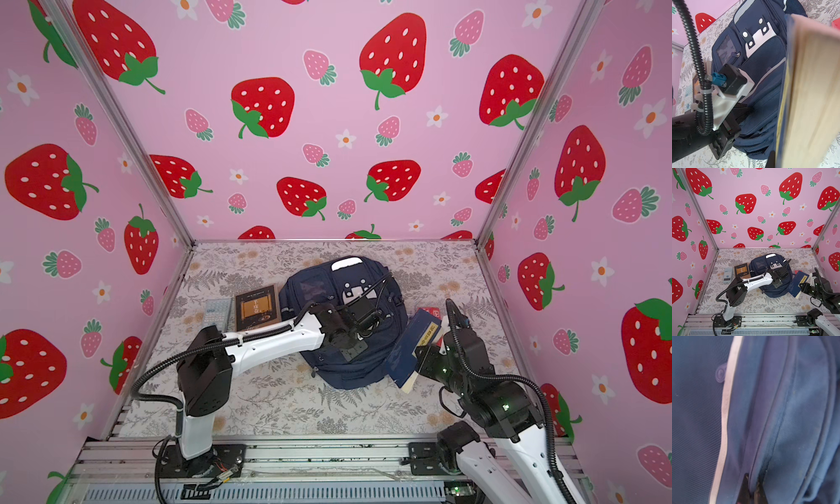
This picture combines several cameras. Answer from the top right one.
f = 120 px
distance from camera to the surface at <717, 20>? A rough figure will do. 69 centimeters.
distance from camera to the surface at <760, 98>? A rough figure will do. 27 centimeters.
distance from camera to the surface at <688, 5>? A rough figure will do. 68 centimeters.
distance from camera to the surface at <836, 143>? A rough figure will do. 22 centimeters.
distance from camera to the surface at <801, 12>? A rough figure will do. 30 centimeters.
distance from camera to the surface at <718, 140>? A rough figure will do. 22 centimeters.
